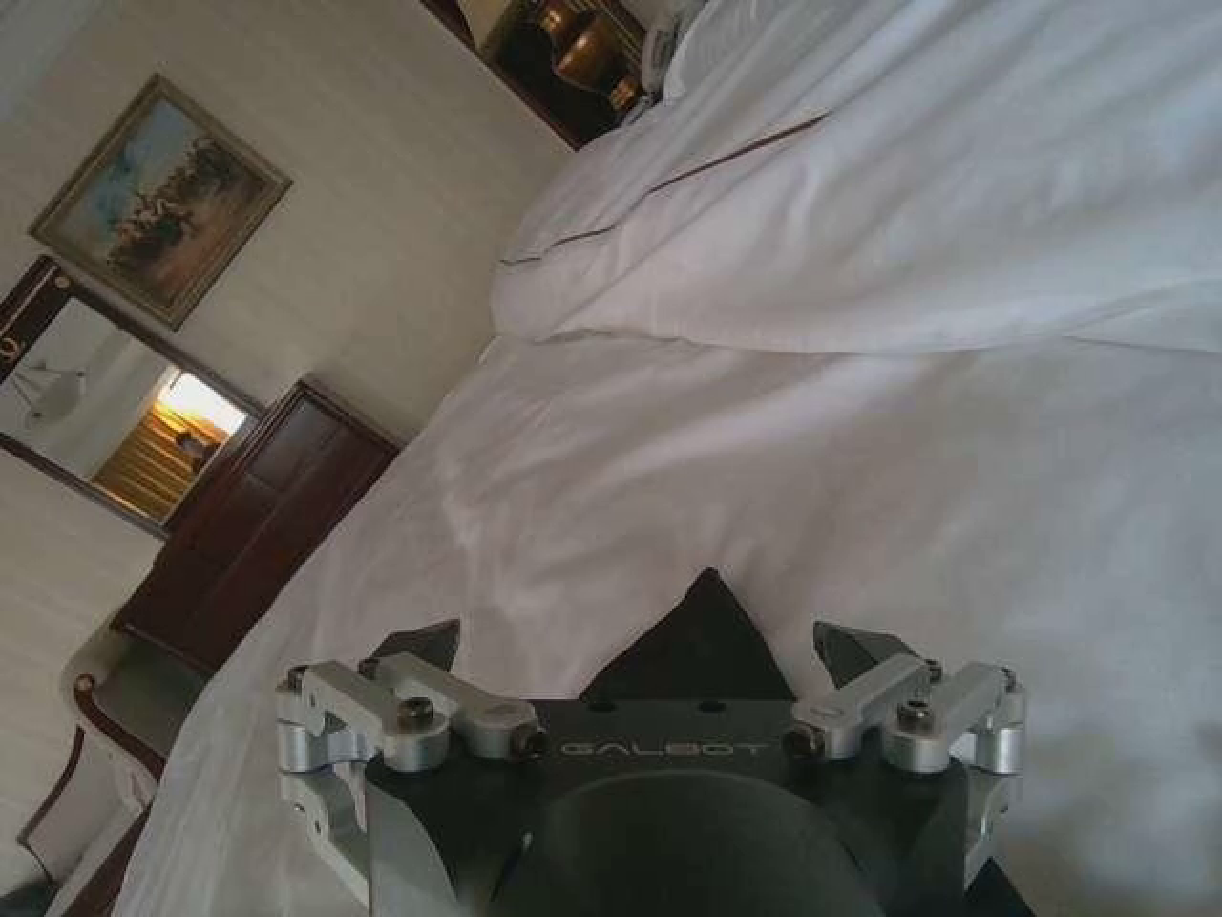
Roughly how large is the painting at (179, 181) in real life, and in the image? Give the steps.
Physical size ≈ 80.4 cm
Endpoints: (100, 281), (223, 127)
Apparent size = √((223 − 100)² + (281 − 127)²) = 197 px
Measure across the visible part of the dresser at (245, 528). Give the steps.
Physical size ≈ 116.9 cm
Endpoints: (150, 643), (344, 409)
Apparent size = √((344 − 150)² + (643 − 409)²) = 304 px
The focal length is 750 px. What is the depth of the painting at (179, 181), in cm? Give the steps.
Distance = focal length × physical size / apparent size = 750 × 80.4 / 197 = 306.1 cm
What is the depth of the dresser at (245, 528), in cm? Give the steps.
Distance = focal length × physical size / apparent size = 750 × 116.9 / 304 = 288.4 cm
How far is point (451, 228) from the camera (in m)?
3.402
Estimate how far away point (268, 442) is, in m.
2.880
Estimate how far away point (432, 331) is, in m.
3.444
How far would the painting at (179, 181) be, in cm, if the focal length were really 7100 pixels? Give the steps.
Distance = focal length × physical size / apparent size = 7100 × 80.4 / 197 = 2897.7 cm
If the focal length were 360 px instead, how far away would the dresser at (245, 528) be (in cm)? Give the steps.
Distance = focal length × physical size / apparent size = 360 × 116.9 / 304 = 138.4 cm
